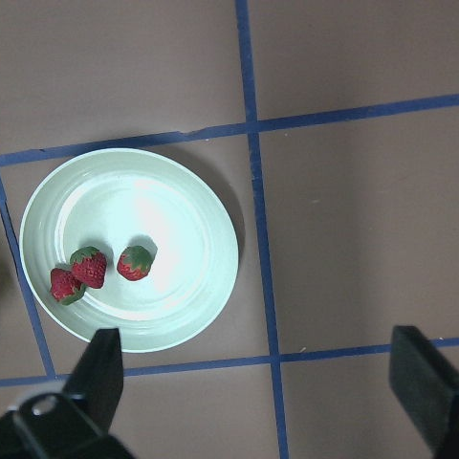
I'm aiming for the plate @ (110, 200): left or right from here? left
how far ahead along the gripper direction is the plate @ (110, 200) 252 millimeters
